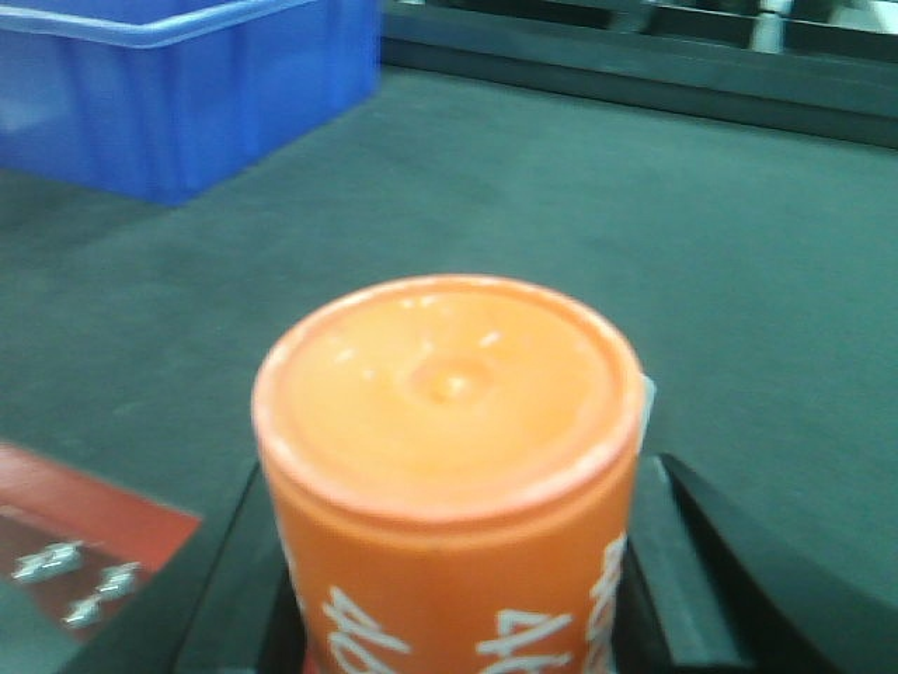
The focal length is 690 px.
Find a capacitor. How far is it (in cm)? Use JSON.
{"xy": [449, 450], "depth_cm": 7.2}
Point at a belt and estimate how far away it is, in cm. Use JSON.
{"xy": [632, 211], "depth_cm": 74.4}
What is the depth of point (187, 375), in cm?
48.8
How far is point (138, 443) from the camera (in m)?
0.433
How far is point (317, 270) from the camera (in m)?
0.614
